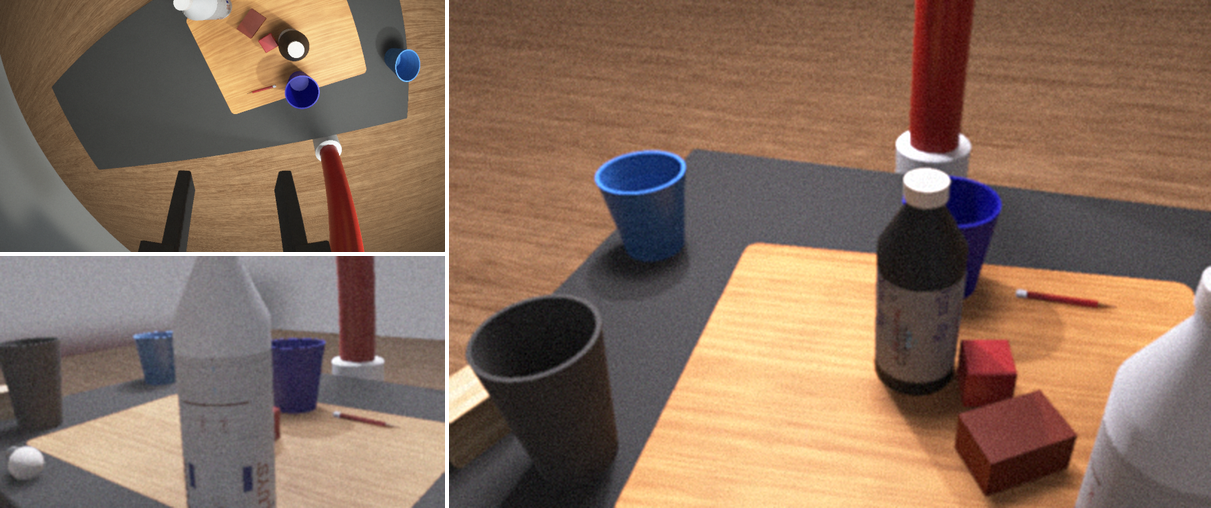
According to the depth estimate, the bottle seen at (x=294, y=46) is 31.9 centimeters from the camera.
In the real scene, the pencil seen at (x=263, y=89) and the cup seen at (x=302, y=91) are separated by 11.1 centimeters, point to point.
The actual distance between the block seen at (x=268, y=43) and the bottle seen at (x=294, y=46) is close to 14.6 centimeters.
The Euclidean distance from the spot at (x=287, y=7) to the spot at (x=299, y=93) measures 23.4 centimeters.
